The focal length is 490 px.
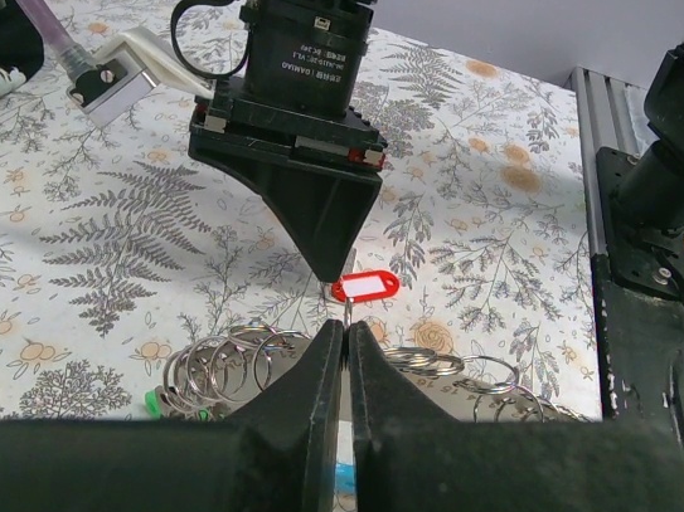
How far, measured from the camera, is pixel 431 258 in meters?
0.364

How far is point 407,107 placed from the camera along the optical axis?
1.669 feet

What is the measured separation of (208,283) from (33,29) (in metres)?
0.318

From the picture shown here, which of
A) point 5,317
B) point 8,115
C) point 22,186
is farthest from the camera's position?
point 8,115

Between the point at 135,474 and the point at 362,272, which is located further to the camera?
the point at 362,272

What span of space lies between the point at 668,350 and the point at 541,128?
0.280 metres

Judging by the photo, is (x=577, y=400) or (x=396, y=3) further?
(x=396, y=3)

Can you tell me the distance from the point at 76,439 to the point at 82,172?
37.7 centimetres

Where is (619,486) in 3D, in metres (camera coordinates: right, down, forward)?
(0.018, 0.015, 0.031)

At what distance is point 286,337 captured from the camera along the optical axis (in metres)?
0.293

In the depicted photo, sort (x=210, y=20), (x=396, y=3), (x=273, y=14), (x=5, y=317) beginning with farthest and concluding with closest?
1. (x=396, y=3)
2. (x=210, y=20)
3. (x=5, y=317)
4. (x=273, y=14)

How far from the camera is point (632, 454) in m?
0.032

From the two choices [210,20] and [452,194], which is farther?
[210,20]

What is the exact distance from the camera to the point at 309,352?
11.5 cm

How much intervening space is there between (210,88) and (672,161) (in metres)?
0.359

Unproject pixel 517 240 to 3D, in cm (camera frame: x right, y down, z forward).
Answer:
(14.2, -1.2, 39.5)

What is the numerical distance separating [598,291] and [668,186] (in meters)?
0.107

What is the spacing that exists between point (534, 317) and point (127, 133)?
0.345 metres

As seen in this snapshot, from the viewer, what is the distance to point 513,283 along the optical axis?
361 millimetres

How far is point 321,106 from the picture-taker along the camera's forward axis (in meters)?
0.244

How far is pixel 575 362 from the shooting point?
0.321m

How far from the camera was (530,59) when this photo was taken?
0.672m

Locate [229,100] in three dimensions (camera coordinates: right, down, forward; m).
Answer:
(-0.051, -0.070, 0.224)
